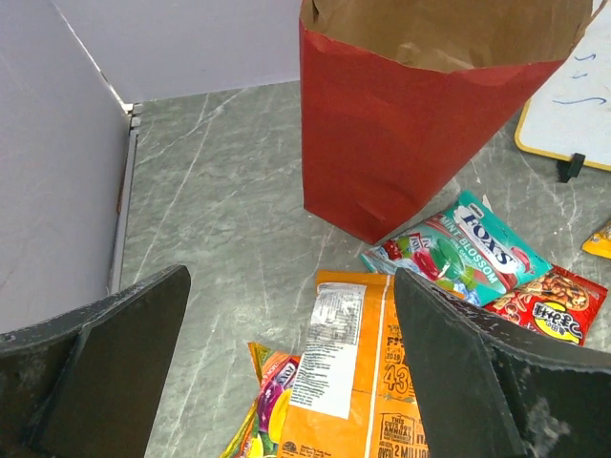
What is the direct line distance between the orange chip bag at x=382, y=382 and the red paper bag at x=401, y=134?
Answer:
24.4 cm
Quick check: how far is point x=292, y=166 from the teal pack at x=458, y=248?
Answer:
25.9 cm
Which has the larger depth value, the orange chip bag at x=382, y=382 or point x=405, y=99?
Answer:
the orange chip bag at x=382, y=382
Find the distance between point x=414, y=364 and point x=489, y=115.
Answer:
25.9 cm
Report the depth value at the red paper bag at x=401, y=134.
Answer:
32.6 cm
